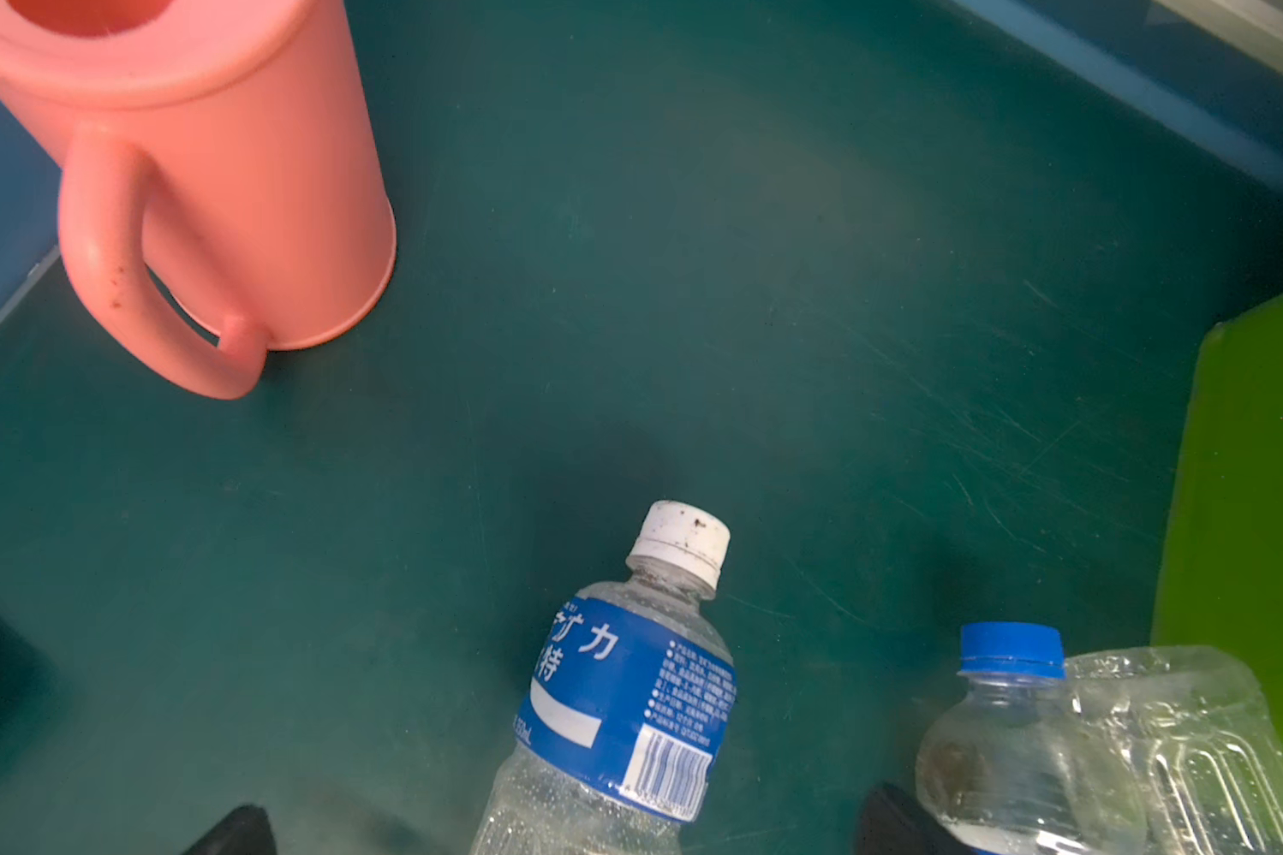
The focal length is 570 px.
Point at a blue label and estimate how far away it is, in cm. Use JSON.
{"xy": [625, 709], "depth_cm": 16.5}
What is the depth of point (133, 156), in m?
0.134
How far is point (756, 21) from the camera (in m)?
0.294
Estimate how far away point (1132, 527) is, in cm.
26.0
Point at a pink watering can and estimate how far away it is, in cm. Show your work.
Pixel: (191, 151)
Endpoints: (58, 165), (343, 0)
Size in the image = √((343 - 58)² + (165 - 0)²) = 329 px
True size ≈ 7.7 cm
Distance = focal length × true size / size in the image = 570 × 7.7 / 329 = 13.3 cm
